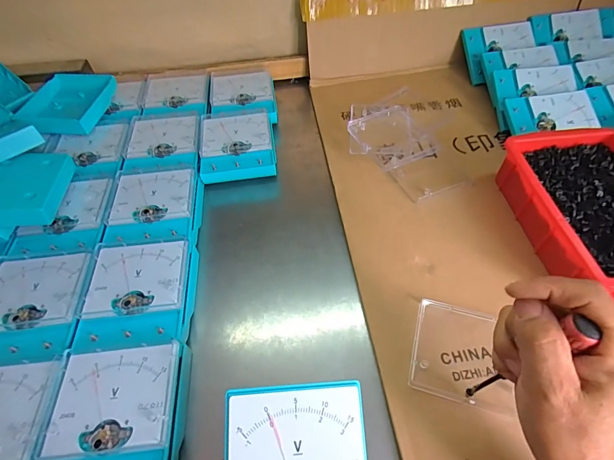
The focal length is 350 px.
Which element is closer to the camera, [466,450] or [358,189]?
[466,450]

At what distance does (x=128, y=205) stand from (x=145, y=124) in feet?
0.50

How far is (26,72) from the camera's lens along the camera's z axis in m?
0.57

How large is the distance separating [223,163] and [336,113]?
202 millimetres

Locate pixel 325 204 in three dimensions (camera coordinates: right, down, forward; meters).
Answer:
(0.024, -0.032, 0.444)

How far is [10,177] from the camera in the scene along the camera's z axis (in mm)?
399

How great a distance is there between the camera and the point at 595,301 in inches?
7.42

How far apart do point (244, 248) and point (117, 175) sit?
0.20 metres

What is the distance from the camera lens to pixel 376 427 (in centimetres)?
30.6

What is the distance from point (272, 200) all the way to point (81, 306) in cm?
24.0

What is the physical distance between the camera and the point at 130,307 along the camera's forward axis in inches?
13.32

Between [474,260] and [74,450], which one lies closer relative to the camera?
[74,450]

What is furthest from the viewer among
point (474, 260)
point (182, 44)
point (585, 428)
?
point (182, 44)

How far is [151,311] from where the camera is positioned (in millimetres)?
340

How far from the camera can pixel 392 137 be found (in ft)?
1.62

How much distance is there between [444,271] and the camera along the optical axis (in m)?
0.38

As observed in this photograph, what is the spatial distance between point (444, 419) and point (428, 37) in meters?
0.58

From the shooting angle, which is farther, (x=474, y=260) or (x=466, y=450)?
(x=474, y=260)

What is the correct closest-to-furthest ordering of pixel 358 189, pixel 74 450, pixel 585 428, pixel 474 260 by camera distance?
pixel 585 428, pixel 74 450, pixel 474 260, pixel 358 189

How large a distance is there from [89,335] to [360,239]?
0.950 feet

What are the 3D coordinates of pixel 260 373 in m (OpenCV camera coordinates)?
(-0.045, 0.137, 0.334)

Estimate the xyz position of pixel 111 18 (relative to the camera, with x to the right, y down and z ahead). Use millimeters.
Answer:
(-331, -358, 592)

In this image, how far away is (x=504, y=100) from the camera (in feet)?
1.60
